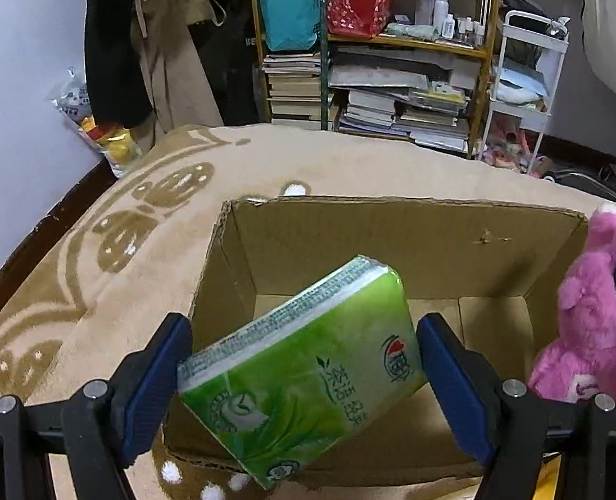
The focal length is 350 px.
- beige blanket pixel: (366, 163)
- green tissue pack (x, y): (304, 365)
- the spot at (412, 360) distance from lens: 106 millimeters.
